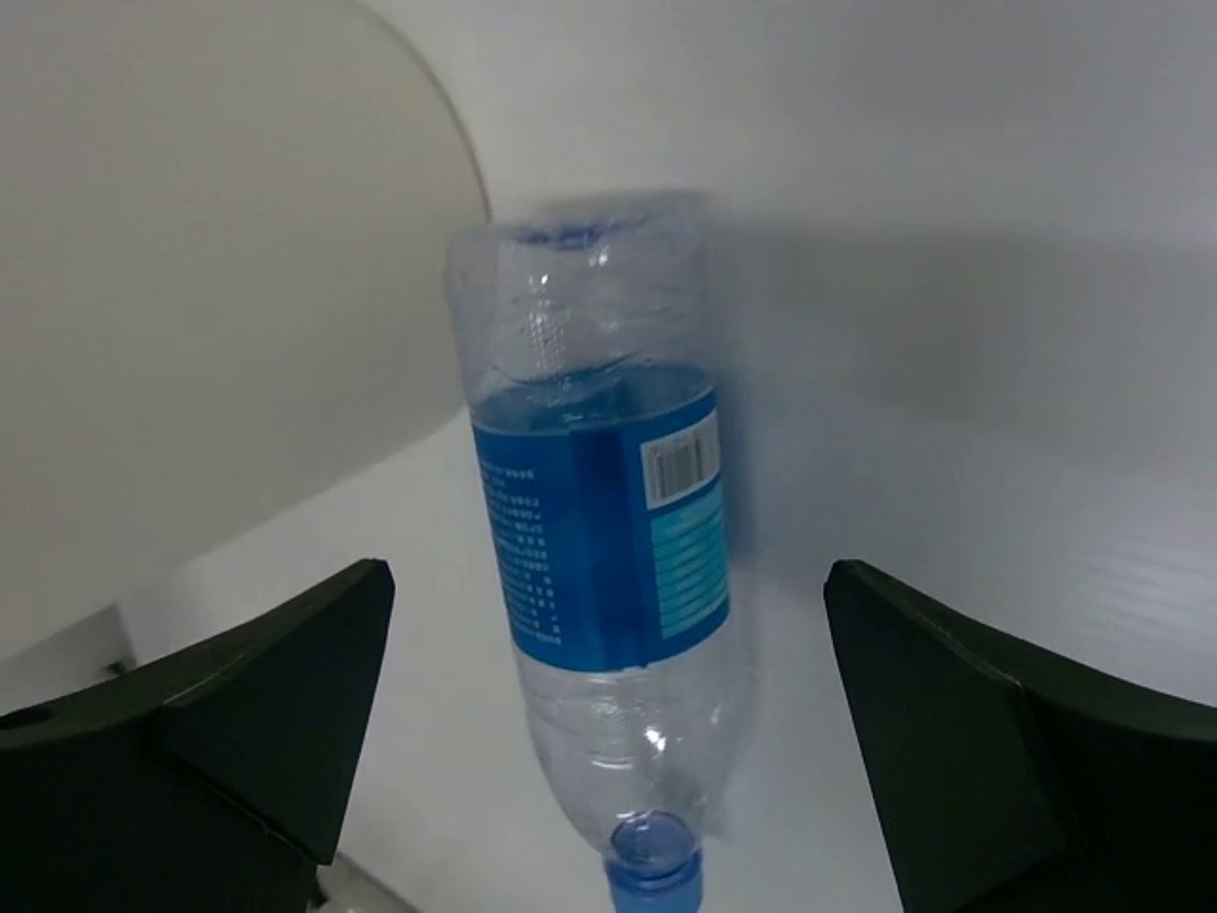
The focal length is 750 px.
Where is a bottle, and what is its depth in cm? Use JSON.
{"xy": [577, 309], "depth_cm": 16.8}
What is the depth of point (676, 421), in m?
0.17
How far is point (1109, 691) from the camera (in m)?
0.08
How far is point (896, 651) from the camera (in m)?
0.11
